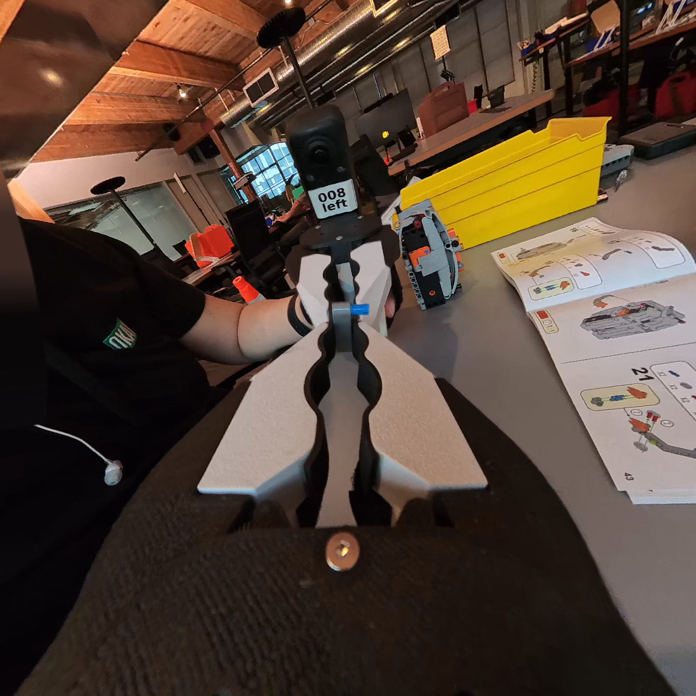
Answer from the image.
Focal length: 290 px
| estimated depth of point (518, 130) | 1488 millimetres |
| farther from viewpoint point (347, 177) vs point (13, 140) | point (13, 140) |
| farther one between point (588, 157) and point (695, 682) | point (588, 157) |
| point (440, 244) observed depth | 337 millimetres |
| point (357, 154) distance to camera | 1904 millimetres |
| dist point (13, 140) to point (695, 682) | 5092 millimetres |
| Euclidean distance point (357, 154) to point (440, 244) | 1938 millimetres |
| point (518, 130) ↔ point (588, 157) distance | 1513 millimetres |
